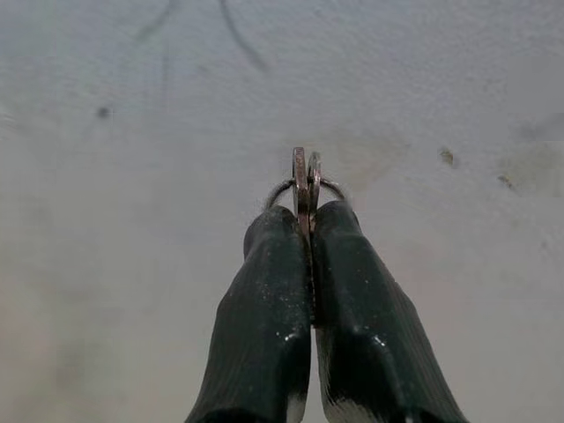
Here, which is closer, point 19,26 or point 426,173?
point 426,173

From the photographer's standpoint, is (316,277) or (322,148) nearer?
(316,277)

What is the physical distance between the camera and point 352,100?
0.201 metres

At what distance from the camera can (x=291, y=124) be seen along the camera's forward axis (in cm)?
21.8

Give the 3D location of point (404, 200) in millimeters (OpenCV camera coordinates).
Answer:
(74, -4, 217)

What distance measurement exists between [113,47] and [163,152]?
77 millimetres

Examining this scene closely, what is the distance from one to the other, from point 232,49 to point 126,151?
0.119 metres

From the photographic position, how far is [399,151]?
0.676ft

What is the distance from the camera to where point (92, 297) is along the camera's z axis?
350 mm

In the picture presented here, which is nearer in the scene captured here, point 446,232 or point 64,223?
point 446,232

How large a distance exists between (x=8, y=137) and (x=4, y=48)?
74mm

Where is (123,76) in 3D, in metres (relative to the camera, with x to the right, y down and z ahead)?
(-0.110, -0.091, 0.245)

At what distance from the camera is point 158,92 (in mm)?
242

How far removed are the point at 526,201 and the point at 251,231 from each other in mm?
179

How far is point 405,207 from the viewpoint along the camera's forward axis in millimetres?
219

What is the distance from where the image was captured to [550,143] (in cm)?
18.1

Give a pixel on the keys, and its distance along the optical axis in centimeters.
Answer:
[304, 180], 10.6 centimeters

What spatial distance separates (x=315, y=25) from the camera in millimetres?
191
